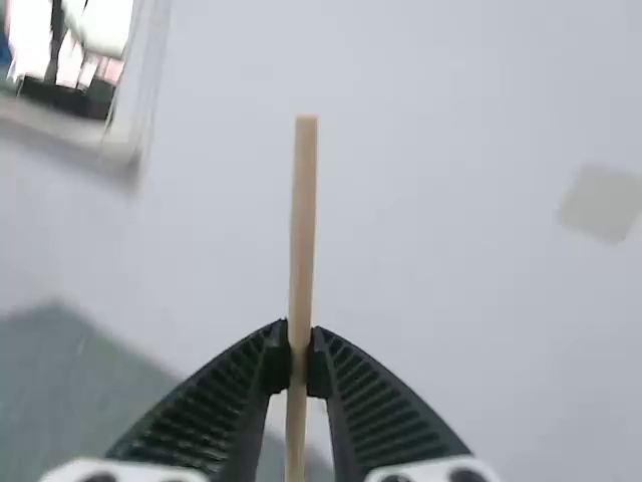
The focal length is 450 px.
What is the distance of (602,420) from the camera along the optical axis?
0.41 metres

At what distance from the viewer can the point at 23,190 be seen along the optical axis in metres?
0.68

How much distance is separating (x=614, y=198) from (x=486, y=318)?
152 mm

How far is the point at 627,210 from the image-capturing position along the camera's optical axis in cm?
36.9

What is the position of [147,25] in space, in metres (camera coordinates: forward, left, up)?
(0.533, 0.216, 0.253)

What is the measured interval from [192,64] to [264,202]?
0.582 feet

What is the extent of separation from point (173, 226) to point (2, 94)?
39.1 cm

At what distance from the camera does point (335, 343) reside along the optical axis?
0.381 feet

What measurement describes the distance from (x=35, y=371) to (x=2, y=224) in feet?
1.03

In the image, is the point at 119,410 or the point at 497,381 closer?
the point at 497,381

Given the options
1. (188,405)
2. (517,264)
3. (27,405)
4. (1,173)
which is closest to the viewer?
(188,405)

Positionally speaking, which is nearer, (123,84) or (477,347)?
(477,347)

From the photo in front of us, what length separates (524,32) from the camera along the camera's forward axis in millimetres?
378

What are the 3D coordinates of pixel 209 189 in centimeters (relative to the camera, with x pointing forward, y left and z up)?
(53.3, 14.5, 6.1)

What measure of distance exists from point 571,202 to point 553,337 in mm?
124

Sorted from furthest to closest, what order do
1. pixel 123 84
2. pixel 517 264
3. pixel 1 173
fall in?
pixel 1 173
pixel 123 84
pixel 517 264

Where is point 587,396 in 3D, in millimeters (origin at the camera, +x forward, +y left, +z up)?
(411, -231, -140)

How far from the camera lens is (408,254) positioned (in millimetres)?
455

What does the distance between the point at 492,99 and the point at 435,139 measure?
0.06 m

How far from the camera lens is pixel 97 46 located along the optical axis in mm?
602

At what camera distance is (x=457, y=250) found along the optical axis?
434 mm

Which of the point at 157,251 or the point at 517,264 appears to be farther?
the point at 157,251

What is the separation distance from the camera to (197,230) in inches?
21.69
